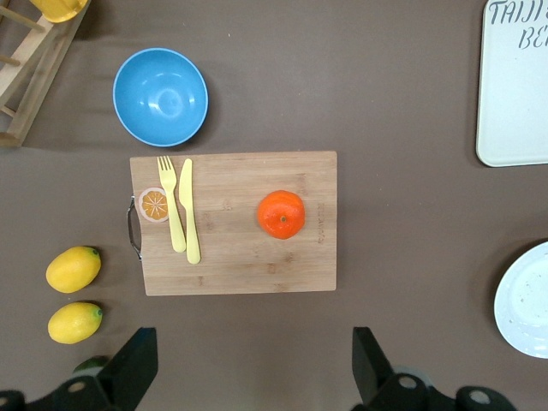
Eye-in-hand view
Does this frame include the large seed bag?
no
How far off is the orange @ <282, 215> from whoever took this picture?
The depth is 487 mm.
